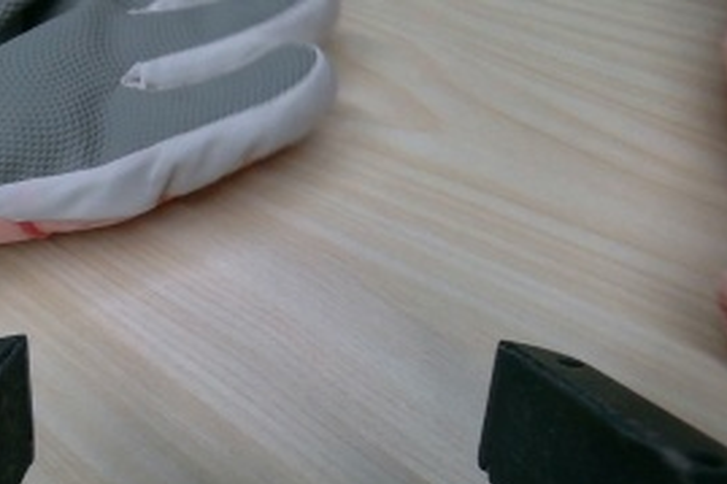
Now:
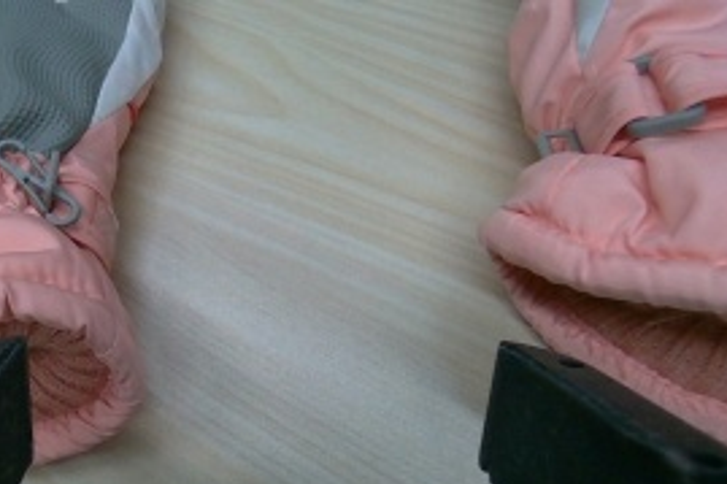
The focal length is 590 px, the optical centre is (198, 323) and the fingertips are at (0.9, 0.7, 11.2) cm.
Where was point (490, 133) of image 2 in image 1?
[696, 158]
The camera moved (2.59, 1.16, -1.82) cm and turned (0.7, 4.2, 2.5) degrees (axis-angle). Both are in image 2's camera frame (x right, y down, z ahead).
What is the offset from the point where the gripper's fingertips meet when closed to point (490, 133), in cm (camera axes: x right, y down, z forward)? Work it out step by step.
In image 1: (696, 158)
Lens distortion: small
With the camera's turn undone = (696, 158) rotated by (-0.7, -4.2, -2.5) degrees = (618, 155)
Parallax in x = 618 - 490 = 128 px
Pixels from centre = 618 - 198 = 420 px
Depth = (focal length * move right - pixels from centre * move ahead) / parallax = (590 * 2.59 - 420 * (-1.82)) / 128 = (1528.1 - (-764.4)) / 128 = 2292.5 / 128 = 17.9 cm
Right of the camera = (x - centre x) * depth / focal length = (490 - 198) * 17.9 / 590 = 8.9 cm
Down from the camera = (y - centre y) * depth / focal length = (133 - 323) * 17.9 / 590 = -5.8 cm
Offset = (right, down, depth) - fingertips = (8.9, -5.8, 17.9) - (0.9, 0.7, 11.2) = (8.0, -6.5, 6.7) cm
Between the fingers? no
